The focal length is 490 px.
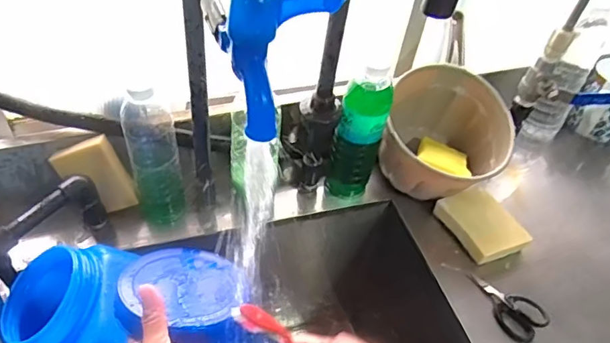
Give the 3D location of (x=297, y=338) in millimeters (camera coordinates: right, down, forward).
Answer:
(-7, 145, 415)

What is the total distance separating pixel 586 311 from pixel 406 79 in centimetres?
36.7

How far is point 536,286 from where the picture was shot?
0.63 meters

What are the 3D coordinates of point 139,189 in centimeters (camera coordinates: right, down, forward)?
(-21.8, 2.4, 62.5)

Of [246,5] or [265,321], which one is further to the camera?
[265,321]

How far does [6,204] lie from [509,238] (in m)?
0.68

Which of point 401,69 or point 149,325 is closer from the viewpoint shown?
point 149,325

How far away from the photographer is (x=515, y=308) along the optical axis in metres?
0.59

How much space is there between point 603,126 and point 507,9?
0.829 feet

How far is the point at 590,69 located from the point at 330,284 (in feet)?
1.80

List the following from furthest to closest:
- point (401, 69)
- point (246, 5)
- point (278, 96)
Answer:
point (401, 69) > point (278, 96) > point (246, 5)

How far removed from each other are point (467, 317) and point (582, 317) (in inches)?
5.25

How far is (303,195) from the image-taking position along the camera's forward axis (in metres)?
0.74

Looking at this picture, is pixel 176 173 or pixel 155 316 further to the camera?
pixel 176 173

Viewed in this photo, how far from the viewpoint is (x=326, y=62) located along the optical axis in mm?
571

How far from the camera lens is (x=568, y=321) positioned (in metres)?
0.60

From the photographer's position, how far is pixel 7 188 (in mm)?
639

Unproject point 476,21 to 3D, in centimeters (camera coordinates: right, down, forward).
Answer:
(23.6, -20.8, 74.8)

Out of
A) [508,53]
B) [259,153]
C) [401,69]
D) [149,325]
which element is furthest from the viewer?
[401,69]

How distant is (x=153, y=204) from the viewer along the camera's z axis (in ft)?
2.10

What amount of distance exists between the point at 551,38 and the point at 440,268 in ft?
1.03

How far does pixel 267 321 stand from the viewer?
38.2 centimetres

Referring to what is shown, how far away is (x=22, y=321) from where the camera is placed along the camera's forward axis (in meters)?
0.50
